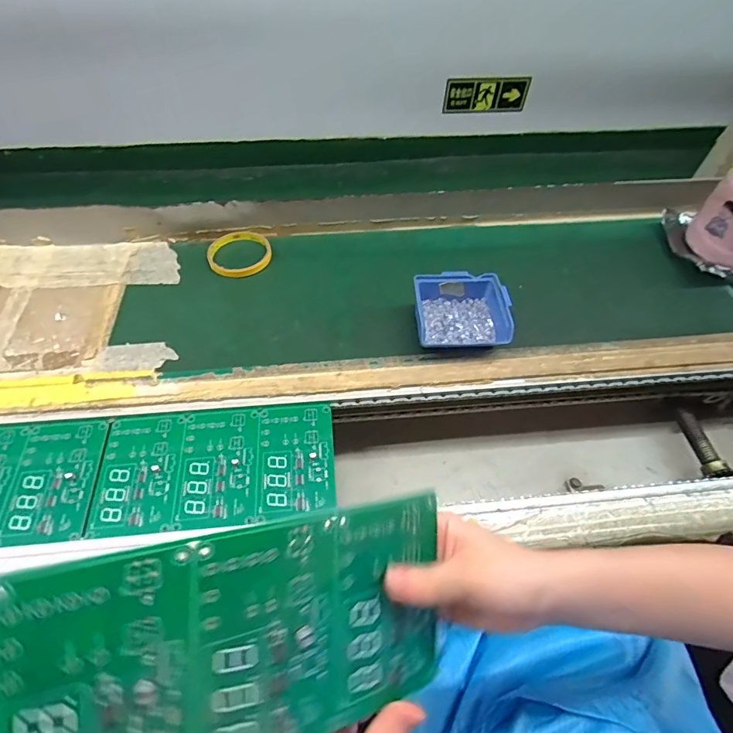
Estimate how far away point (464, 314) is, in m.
0.49
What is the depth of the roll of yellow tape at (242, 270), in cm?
61.0
